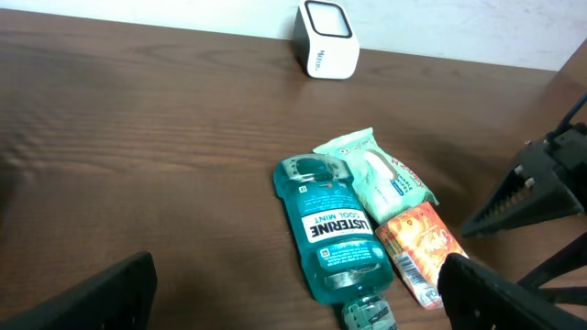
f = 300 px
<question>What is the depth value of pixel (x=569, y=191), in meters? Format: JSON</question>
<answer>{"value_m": 0.187}</answer>
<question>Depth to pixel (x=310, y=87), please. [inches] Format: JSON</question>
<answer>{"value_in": 18.3}</answer>
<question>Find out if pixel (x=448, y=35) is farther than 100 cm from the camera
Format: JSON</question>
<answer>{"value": false}</answer>
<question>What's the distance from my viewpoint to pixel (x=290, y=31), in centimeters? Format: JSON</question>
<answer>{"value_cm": 57.8}</answer>
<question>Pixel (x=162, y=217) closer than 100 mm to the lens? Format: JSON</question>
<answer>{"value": false}</answer>
